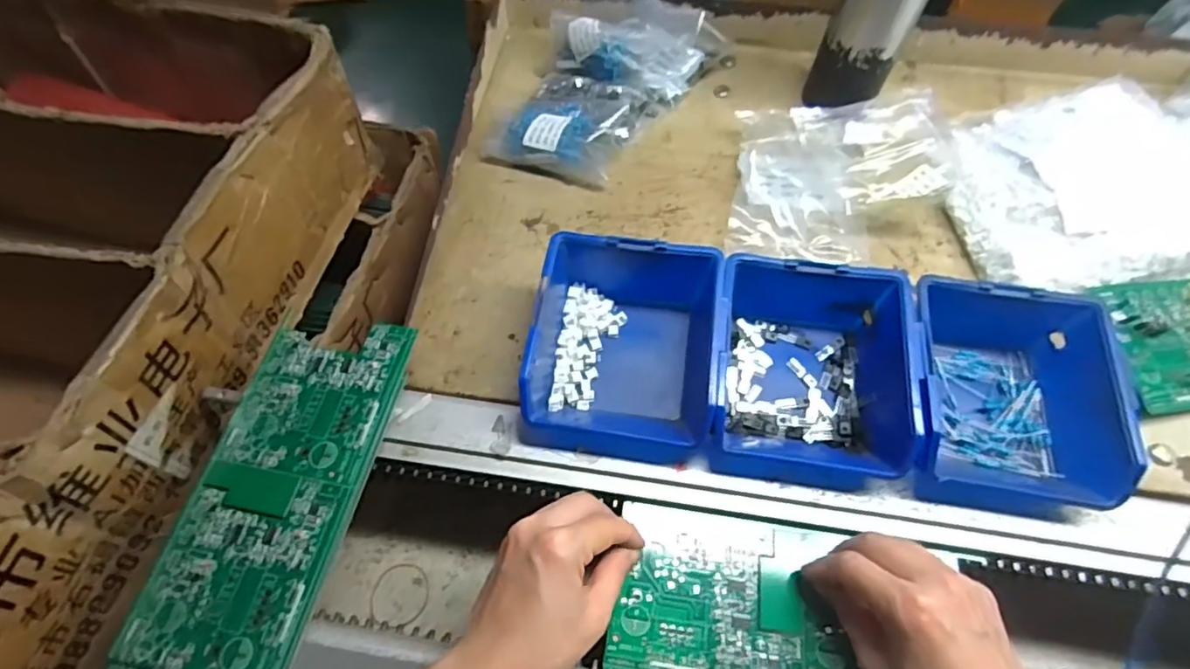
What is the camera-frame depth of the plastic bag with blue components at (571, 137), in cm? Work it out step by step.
Opposite edges: (487, 156), (658, 106)
Actual size parallel to the image plane ≈ 15.6 cm
Apparent size = √((658 − 487)² + (156 − 106)²) = 178 px
Focal length ≈ 600 px
Depth = focal length × actual size / apparent size = 600 × 15.6 / 178 = 52.6 cm
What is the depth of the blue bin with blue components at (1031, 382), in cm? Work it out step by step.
Opposite edges: (1030, 287), (1030, 517)
Actual size parallel to the image plane ≈ 14.7 cm
Apparent size = 517 − 287 = 230 px
Depth = focal length × actual size / apparent size = 600 × 14.7 / 230 = 38.3 cm
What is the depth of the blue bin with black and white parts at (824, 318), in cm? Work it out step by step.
Opposite edges: (815, 262), (815, 487)
Actual size parallel to the image plane ≈ 14.8 cm
Apparent size = 487 − 262 = 225 px
Depth = focal length × actual size / apparent size = 600 × 14.8 / 225 = 39.5 cm
